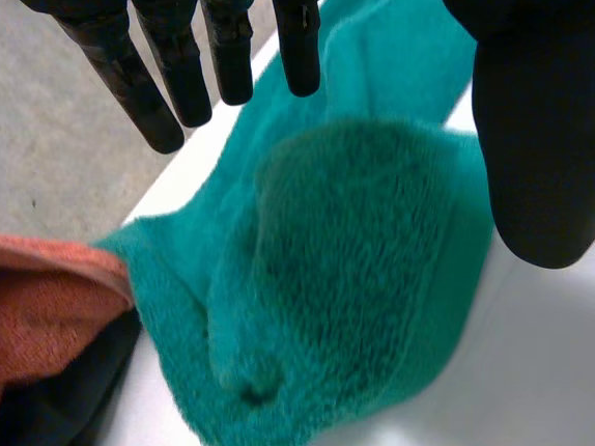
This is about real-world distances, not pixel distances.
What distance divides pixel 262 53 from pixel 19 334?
0.530 meters

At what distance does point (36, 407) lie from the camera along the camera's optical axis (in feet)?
0.674

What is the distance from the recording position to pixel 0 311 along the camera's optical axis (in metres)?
0.189

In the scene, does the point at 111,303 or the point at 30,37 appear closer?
the point at 111,303

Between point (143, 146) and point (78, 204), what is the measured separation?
4.57 inches

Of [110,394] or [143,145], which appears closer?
[110,394]

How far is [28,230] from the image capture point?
0.517 m

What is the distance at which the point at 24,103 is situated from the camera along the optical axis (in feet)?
1.628

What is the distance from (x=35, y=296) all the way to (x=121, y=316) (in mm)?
77

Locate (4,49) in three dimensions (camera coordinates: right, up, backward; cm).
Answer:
(-34.2, 20.3, -48.0)

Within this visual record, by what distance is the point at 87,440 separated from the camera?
0.236m

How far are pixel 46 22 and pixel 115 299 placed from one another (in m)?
0.431

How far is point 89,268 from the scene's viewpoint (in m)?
0.212

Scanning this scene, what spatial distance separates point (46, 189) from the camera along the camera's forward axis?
1.708 ft

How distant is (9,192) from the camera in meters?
0.502

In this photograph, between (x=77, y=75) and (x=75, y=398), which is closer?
(x=75, y=398)

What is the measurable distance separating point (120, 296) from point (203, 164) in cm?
26.4

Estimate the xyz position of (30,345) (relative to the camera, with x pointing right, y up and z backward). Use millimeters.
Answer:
(-129, -59, -197)

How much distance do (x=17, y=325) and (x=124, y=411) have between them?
7.9 centimetres

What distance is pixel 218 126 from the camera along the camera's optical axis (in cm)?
54.0

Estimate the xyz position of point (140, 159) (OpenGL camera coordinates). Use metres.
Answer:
(-0.220, 0.090, -0.574)
